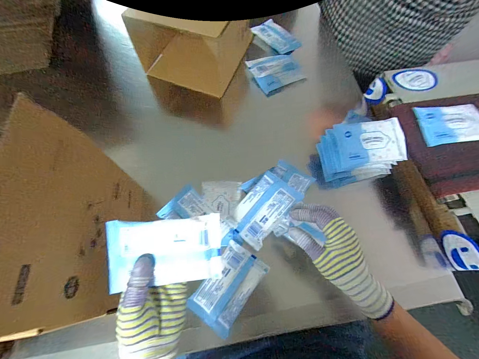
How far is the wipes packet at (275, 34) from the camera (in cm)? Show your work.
Opposite edges: (260, 24), (293, 51)
Actual size ≈ 13.0 cm
Size in pixels = √((293 - 260)² + (51 - 24)²) = 43 px
Focal length ≈ 220 px
Distance = focal length × actual size / size in pixels = 220 × 13.0 / 43 = 66.5 cm
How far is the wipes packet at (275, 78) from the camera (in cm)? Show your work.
Opposite edges: (254, 82), (296, 61)
Actual size ≈ 12.6 cm
Size in pixels = √((296 - 254)² + (82 - 61)²) = 47 px
Distance = focal length × actual size / size in pixels = 220 × 12.6 / 47 = 59.0 cm
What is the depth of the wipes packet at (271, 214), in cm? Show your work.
Opposite edges: (286, 183), (240, 237)
Actual size ≈ 13.4 cm
Size in pixels = √((286 - 240)² + (237 - 183)²) = 71 px
Distance = focal length × actual size / size in pixels = 220 × 13.4 / 71 = 41.5 cm
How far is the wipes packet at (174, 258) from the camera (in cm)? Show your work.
Opposite edges: (107, 256), (221, 248)
Actual size ≈ 14.3 cm
Size in pixels = √((221 - 107)² + (256 - 248)²) = 114 px
Distance = focal length × actual size / size in pixels = 220 × 14.3 / 114 = 27.6 cm
